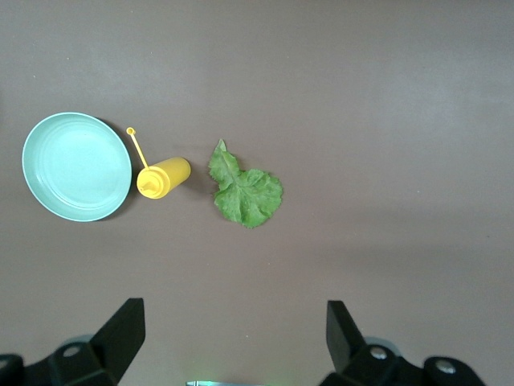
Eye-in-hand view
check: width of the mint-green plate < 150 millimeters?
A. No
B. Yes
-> A. No
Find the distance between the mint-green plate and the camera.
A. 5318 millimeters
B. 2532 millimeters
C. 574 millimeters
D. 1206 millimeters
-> C. 574 millimeters
